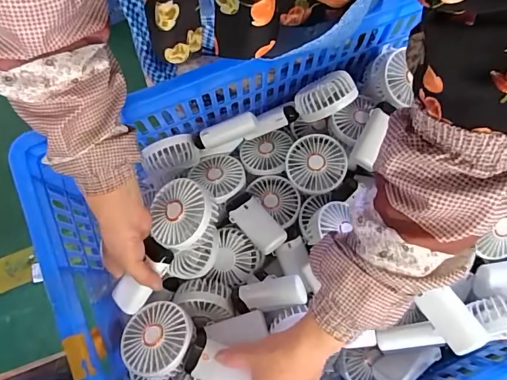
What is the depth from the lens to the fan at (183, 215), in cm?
50.4
